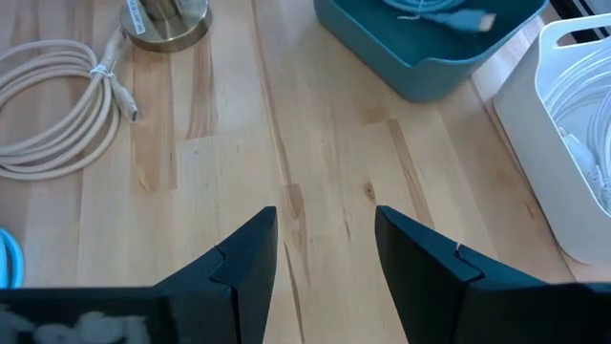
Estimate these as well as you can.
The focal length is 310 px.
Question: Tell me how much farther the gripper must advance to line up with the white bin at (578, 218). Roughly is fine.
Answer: 0.12 meters

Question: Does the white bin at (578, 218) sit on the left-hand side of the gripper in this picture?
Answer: No

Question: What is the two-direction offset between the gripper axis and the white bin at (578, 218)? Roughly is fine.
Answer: 0.20 meters right; 0.06 meters down

